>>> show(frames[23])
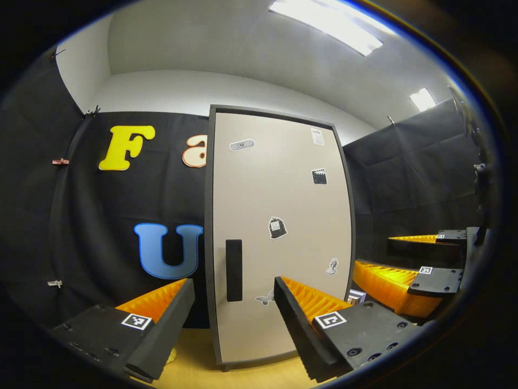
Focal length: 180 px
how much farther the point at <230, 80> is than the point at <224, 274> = 103 centimeters
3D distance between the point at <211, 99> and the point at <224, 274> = 137 centimeters
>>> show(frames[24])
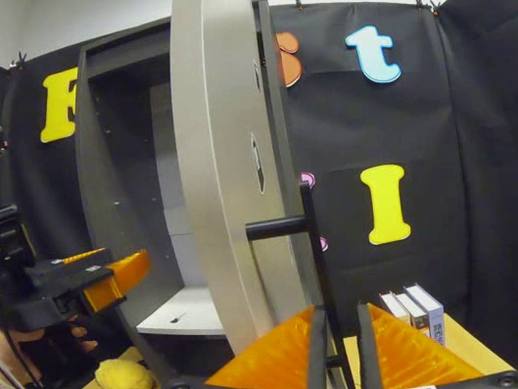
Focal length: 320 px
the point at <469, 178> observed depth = 89 centimeters
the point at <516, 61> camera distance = 58 centimeters
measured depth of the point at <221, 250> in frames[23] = 32 centimeters
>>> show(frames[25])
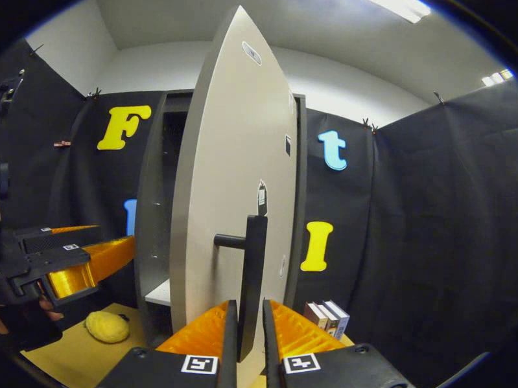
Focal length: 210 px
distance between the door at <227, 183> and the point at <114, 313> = 103 centimeters
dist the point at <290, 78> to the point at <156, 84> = 100 centimeters
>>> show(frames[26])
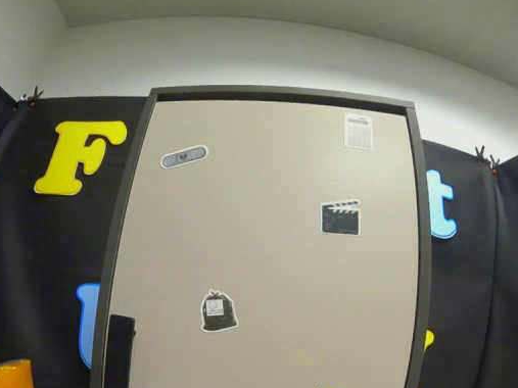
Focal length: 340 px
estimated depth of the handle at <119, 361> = 30 centimeters
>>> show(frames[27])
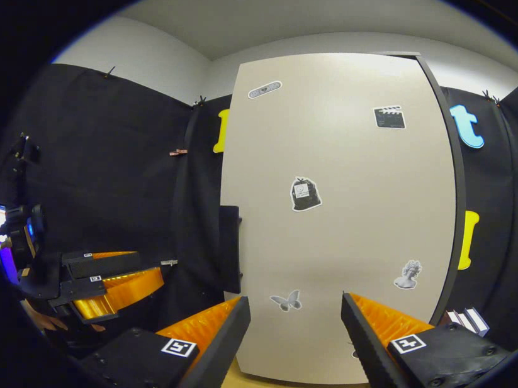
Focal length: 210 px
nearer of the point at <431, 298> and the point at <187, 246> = the point at <431, 298>
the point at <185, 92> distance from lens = 140 centimeters
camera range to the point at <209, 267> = 99 centimeters
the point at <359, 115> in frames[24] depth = 96 centimeters
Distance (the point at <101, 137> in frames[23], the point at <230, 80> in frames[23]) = 130 centimeters
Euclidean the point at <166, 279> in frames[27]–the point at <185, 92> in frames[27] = 153 centimeters
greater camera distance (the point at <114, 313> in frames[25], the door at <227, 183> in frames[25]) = the point at <114, 313> in frames[25]
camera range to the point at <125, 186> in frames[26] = 41 centimeters
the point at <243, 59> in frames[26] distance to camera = 153 centimeters
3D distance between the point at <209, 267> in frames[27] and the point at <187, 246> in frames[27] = 19 centimeters
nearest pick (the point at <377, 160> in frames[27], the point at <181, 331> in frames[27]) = the point at <181, 331> in frames[27]
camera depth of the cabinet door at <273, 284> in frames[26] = 34 centimeters
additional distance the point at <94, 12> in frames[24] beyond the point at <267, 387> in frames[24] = 117 centimeters
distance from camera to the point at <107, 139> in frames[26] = 96 centimeters
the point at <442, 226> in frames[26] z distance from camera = 95 centimeters
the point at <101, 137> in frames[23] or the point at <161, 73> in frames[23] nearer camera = the point at <101, 137> in frames[23]
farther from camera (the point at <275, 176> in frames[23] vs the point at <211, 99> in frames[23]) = the point at <211, 99> in frames[23]
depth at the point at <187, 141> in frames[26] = 42 centimeters
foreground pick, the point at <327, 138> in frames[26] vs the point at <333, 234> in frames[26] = the point at <333, 234> in frames[26]
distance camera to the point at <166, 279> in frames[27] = 93 centimeters
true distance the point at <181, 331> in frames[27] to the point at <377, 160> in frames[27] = 31 centimeters
